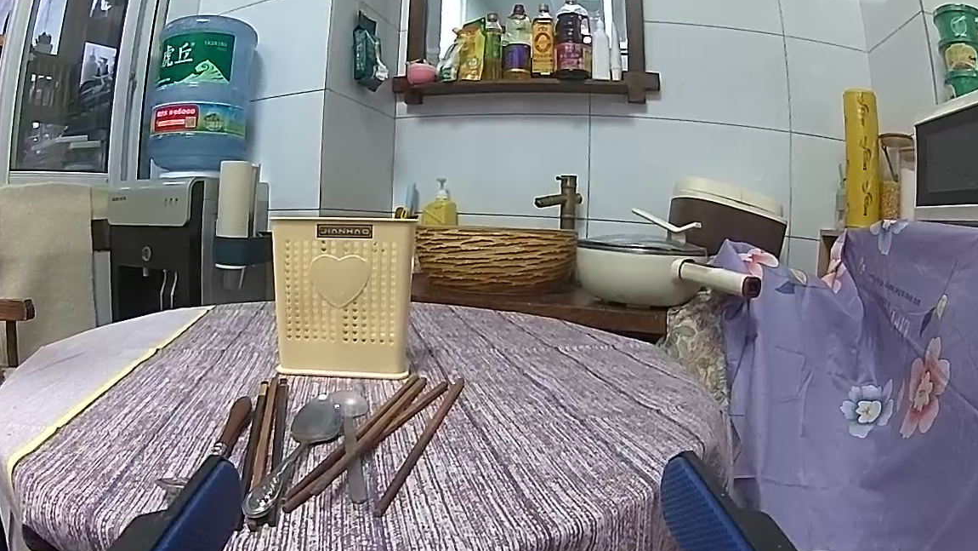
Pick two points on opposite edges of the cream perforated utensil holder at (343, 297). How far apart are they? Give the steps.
Real size ≈ 13.0 cm
Edges: (275, 295), (409, 298)
Apparent size = √((409 - 275)² + (298 - 295)²) = 134 px
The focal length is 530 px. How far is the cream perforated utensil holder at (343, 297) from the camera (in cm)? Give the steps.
Depth = focal length × real size / apparent size = 530 × 13.0 / 134 = 51.4 cm
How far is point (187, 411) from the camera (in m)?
0.38
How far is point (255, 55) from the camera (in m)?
1.22
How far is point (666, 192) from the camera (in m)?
1.32
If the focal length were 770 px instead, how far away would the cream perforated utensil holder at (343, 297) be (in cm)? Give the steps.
Depth = focal length × real size / apparent size = 770 × 13.0 / 134 = 74.7 cm
